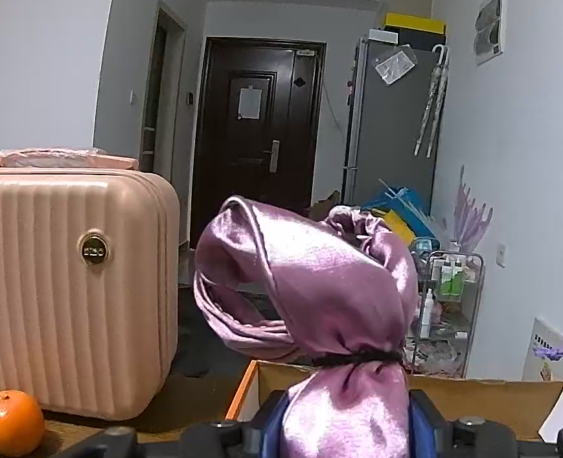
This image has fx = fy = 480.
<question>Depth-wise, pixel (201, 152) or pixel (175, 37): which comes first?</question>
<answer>pixel (175, 37)</answer>
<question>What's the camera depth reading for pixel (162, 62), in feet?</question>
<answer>12.5</answer>
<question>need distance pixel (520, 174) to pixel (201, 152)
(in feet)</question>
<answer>11.4</answer>
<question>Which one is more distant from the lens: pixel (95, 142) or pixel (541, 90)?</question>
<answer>pixel (95, 142)</answer>
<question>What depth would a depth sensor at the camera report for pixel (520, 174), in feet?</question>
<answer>5.3</answer>
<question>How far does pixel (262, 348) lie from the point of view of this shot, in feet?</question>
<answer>0.5</answer>
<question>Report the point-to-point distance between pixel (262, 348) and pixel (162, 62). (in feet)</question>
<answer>13.3</answer>
